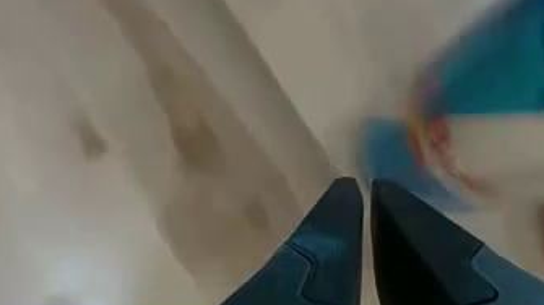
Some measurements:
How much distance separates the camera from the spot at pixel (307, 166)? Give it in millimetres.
253 mm

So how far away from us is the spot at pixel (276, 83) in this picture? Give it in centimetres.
21.7 cm

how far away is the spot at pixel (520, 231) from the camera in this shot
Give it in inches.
8.3 in

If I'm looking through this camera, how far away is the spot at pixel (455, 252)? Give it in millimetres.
71 mm

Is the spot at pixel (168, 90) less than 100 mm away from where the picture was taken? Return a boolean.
False

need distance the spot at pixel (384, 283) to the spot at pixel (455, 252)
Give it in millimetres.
23 mm

